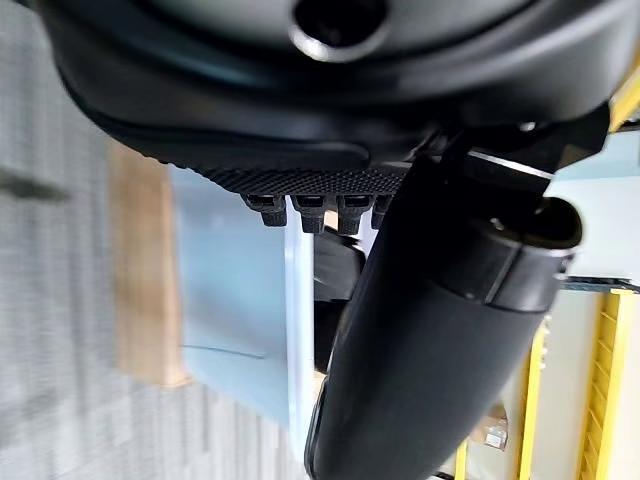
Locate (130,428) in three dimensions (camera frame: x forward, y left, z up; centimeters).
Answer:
(64.3, 43.6, -37.7)

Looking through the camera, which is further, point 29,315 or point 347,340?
point 29,315

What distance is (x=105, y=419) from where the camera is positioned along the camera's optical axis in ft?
1.951

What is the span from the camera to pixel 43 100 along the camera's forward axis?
0.480 m

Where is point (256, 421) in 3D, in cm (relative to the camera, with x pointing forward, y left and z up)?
(100.4, 25.9, -56.4)

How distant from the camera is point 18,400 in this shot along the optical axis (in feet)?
1.545

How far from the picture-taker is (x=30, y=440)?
0.486m

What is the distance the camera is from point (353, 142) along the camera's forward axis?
0.185 feet

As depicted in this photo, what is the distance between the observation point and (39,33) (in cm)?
46.6

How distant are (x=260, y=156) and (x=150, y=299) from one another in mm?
582

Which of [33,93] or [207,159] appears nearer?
[207,159]

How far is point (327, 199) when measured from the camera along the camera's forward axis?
141 mm

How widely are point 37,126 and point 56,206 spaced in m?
0.128

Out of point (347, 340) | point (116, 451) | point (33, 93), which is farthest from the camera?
point (116, 451)

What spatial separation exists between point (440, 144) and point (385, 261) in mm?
24

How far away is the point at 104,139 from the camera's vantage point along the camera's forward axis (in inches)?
22.13

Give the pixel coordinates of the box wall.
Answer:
(225, 301)

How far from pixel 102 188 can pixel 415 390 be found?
2.276ft
